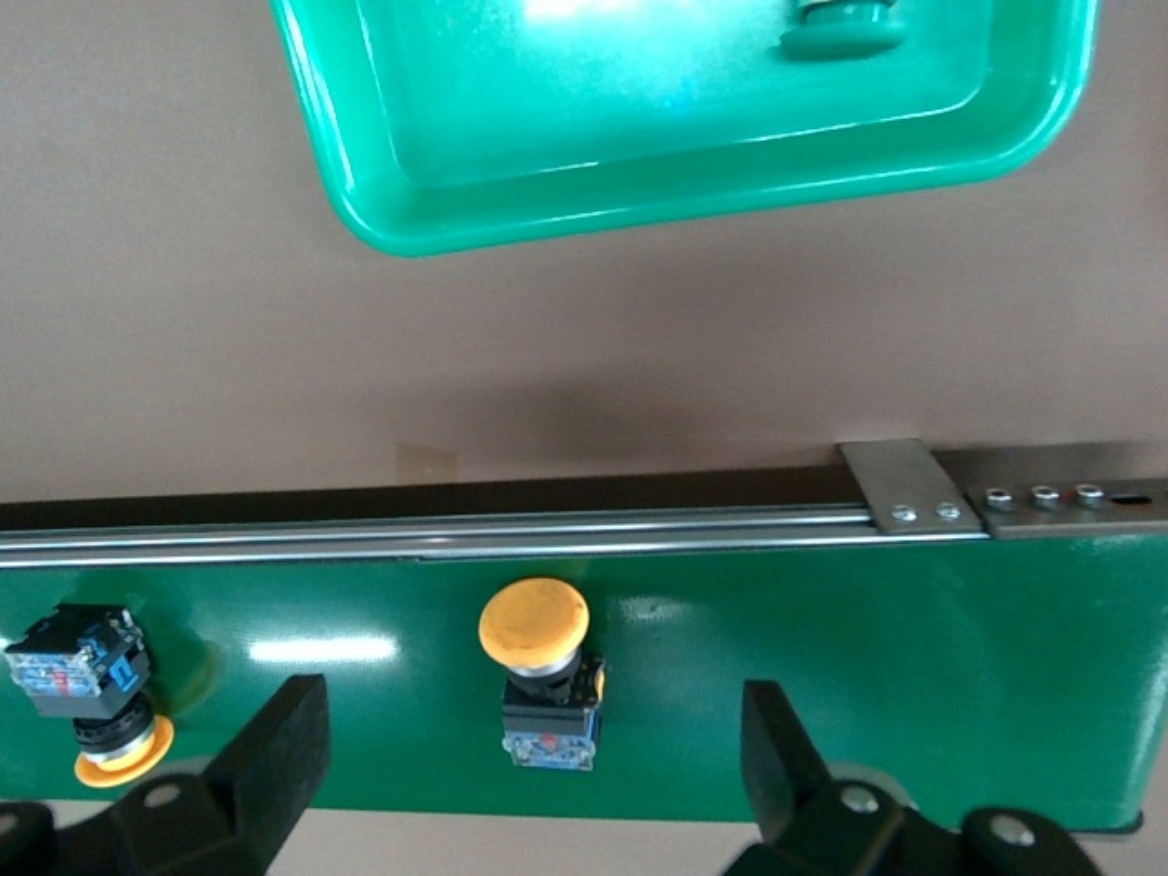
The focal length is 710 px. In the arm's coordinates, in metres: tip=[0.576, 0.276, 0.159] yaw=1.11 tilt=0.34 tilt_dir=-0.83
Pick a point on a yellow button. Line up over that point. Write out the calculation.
Yellow button: at (533, 625)
Spot straight below the gripper: (607, 419)
Error right in the image ≈ -0.018 m
Error up in the image ≈ -0.044 m
Image right, in the arm's axes = (cos(yaw), sin(yaw)) = (cos(1.11), sin(1.11)) = (0.445, 0.896)
Image up, in the arm's axes = (-sin(yaw), cos(yaw)) = (-0.896, 0.445)
Move = error right * image right + error up * image up = -0.018 * (0.445, 0.896) + (-0.044) * (-0.896, 0.445) = (0.031, -0.036) m
Target = tip + move = (0.576, 0.276) + (0.031, -0.036) = (0.607, 0.240) m
Length of the move = sqrt(0.031^2 + (-0.036)^2) = 0.048 m
Lined up to begin with (within 0.02 m)? 0.048 >= 0.02, so no
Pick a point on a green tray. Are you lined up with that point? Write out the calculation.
Green tray: at (477, 123)
Spot straight below the gripper: (607, 419)
Error right in the image ≈ -0.050 m
Error up in the image ≈ 0.120 m
Image right, in the arm's axes = (cos(yaw), sin(yaw)) = (cos(1.11), sin(1.11)) = (0.445, 0.896)
Image up, in the arm's axes = (-sin(yaw), cos(yaw)) = (-0.896, 0.445)
Move = error right * image right + error up * image up = -0.050 * (0.445, 0.896) + 0.120 * (-0.896, 0.445) = (-0.130, 0.009) m
Target = tip + move = (0.576, 0.276) + (-0.130, 0.009) = (0.446, 0.285) m
Length of the move = sqrt((-0.130)^2 + 0.009^2) = 0.130 m
Lined up (within 0.02 m)? 0.130 >= 0.02, so no
